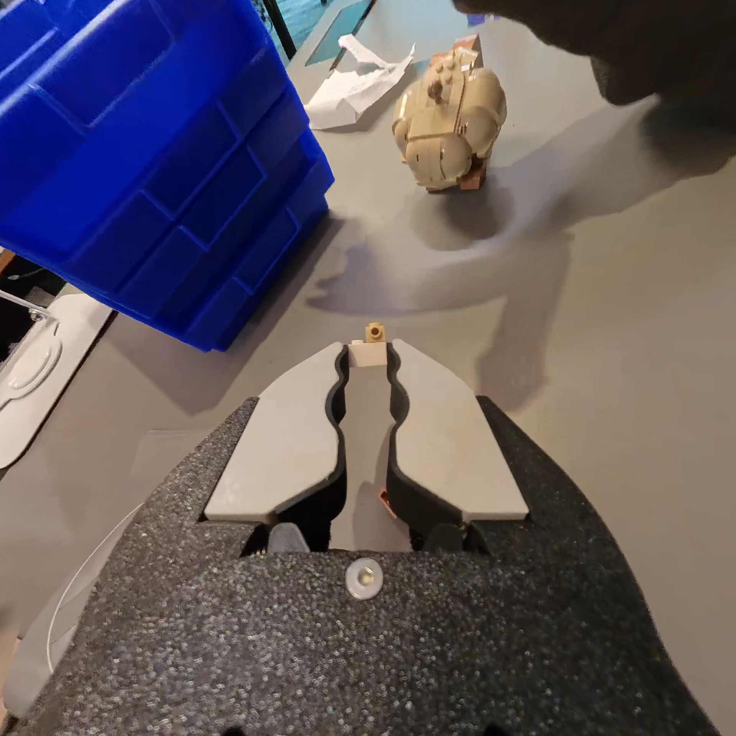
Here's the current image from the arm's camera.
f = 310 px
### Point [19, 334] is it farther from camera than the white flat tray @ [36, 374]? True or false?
True.

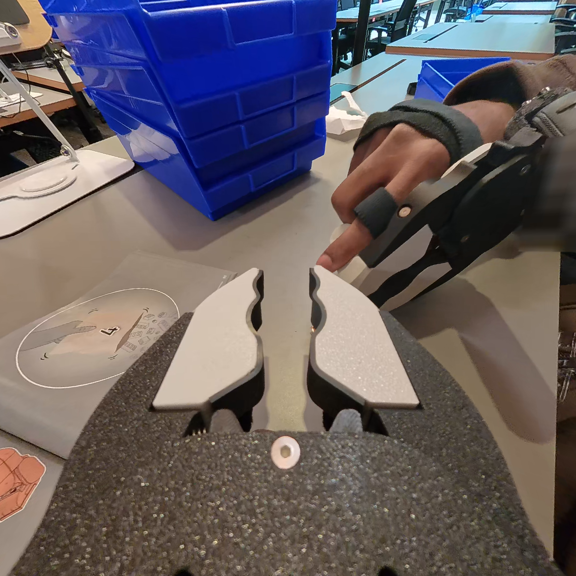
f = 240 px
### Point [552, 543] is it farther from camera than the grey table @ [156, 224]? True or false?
False.

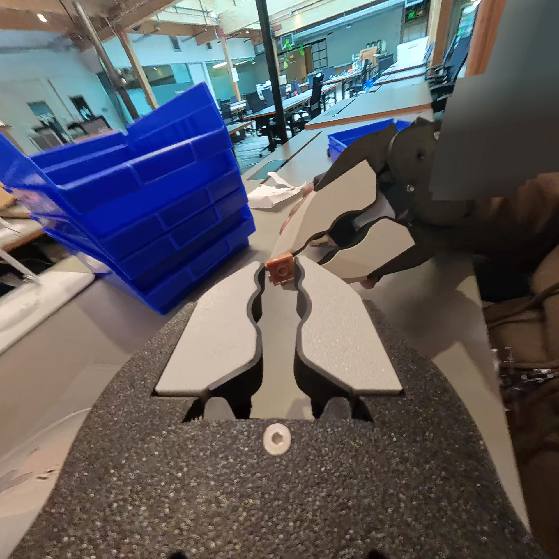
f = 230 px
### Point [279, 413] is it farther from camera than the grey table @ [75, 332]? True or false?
False.

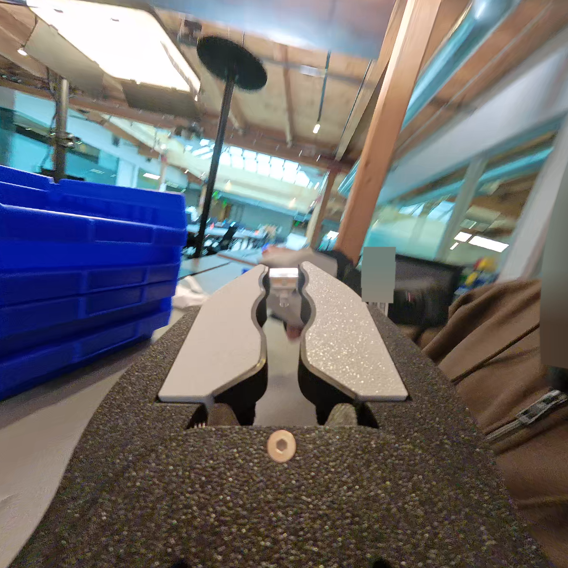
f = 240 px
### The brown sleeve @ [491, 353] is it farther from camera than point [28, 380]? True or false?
True.

